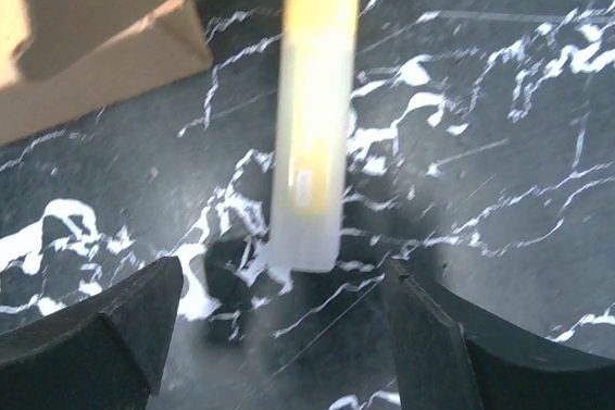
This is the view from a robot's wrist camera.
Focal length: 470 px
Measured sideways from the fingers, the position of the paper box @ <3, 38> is 101 mm to the left.
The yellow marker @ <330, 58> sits 148 mm from the camera.
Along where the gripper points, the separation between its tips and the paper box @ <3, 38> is 78 mm.
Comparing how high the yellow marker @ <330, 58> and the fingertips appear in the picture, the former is higher.
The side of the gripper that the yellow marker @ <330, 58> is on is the right.
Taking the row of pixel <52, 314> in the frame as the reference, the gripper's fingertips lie above it.
